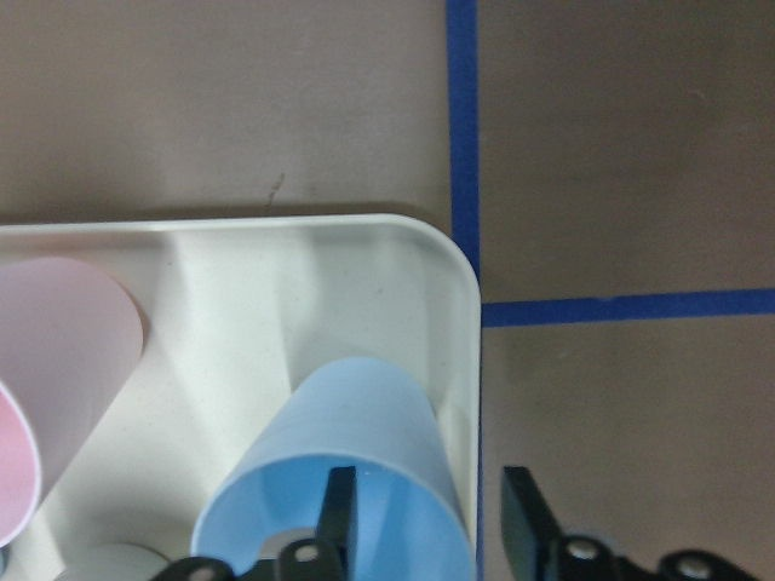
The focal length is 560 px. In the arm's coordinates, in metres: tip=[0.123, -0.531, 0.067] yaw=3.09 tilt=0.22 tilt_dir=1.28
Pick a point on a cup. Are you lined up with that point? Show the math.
Cup: at (359, 414)
Going straight down, the gripper lands at: (432, 459)
Offset right in the picture ≈ -0.023 m
Offset up in the picture ≈ 0.016 m
Picture right, in the arm's axes = (cos(yaw), sin(yaw)) = (cos(3.09), sin(3.09)) = (-0.999, 0.052)
Picture up, in the arm's axes = (-sin(yaw), cos(yaw)) = (-0.052, -0.999)
Move = offset right * picture right + offset up * picture up = -0.023 * (-0.999, 0.052) + 0.016 * (-0.052, -0.999) = (0.022, -0.017) m
New position = tip + move = (0.123, -0.531) + (0.022, -0.017) = (0.145, -0.548) m
Length of the move = sqrt(0.022^2 + (-0.017)^2) = 0.028 m
Lined up (within 0.02 m)? 0.028 >= 0.02, so no
